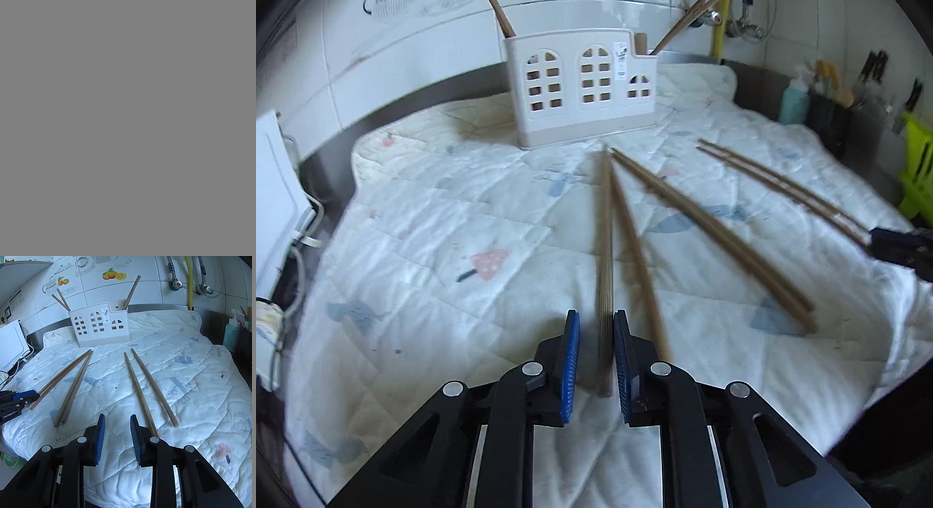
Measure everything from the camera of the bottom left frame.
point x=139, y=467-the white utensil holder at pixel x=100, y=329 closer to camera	point x=139, y=467
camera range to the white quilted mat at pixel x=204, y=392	17.3 cm
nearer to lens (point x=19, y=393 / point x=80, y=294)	point x=19, y=393
